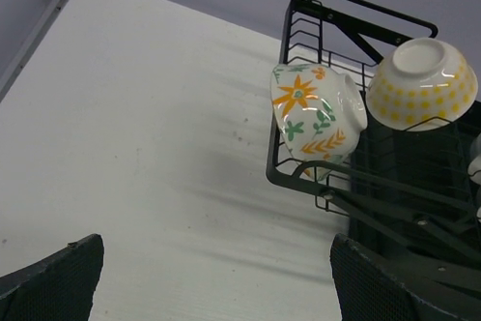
The left-right offset of the yellow patterned bowl near [423, 86] with respect to the end effector is 213 millimeters right.
Depth-wise, along the approach, the yellow patterned bowl near [423, 86] lies in front of the fingers by 271 millimeters.
